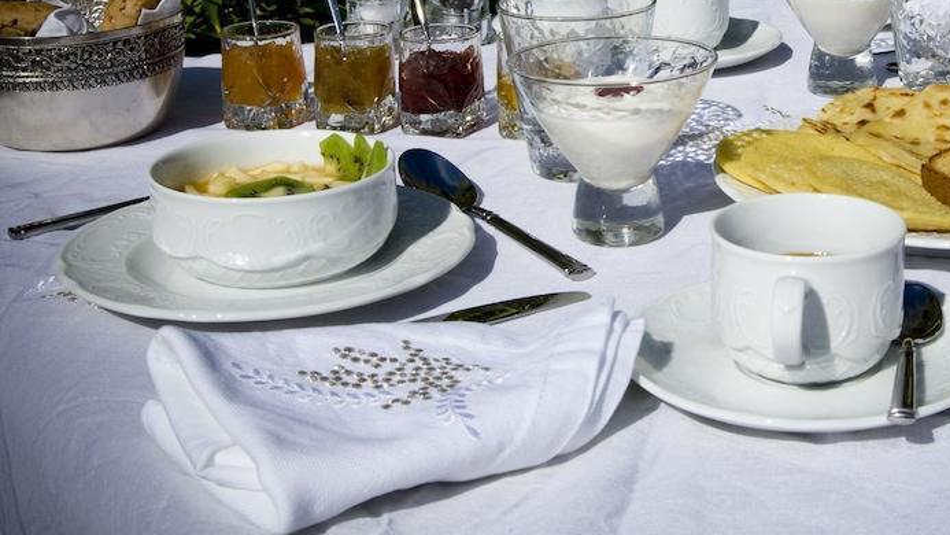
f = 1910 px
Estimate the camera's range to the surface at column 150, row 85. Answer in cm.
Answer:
139.4 centimeters
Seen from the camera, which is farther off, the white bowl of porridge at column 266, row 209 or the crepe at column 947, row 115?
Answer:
the crepe
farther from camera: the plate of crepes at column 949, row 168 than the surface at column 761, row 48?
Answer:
no
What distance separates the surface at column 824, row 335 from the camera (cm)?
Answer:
96.3 centimeters
